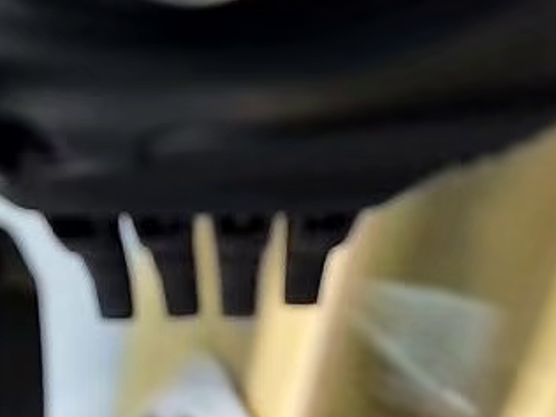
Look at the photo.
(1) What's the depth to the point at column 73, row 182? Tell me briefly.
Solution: It's roughly 0.07 metres from the lens.
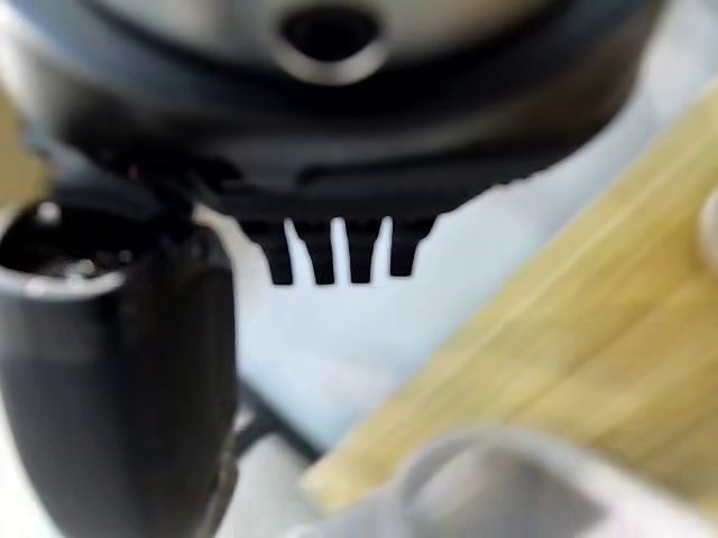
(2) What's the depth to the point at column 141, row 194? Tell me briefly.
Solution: It's roughly 0.06 metres from the lens.
